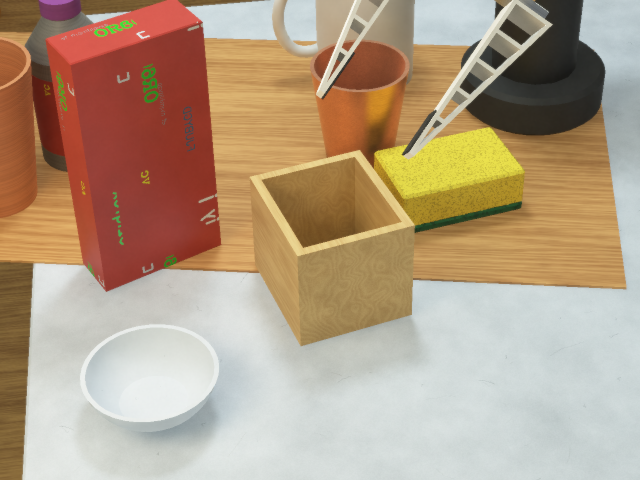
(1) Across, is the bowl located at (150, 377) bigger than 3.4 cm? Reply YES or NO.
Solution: YES.
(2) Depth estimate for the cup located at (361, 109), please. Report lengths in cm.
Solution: 98.2 cm.
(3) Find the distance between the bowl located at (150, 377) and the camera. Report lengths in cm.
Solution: 85.9 cm.
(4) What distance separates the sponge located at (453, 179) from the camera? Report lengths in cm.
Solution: 96.3 cm.
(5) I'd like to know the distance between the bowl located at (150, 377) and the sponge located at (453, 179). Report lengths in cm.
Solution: 26.5 cm.
